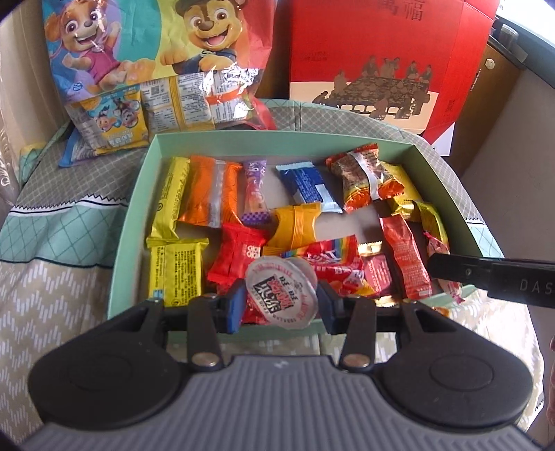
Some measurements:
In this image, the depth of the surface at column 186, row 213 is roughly 26.7 centimetres.
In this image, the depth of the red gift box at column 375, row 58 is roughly 39.1 centimetres.
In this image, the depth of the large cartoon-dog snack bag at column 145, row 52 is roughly 26.7 centimetres.
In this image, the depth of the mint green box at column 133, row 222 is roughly 22.4 centimetres.
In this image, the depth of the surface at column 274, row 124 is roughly 42.6 centimetres.
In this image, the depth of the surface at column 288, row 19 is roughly 32.1 centimetres.
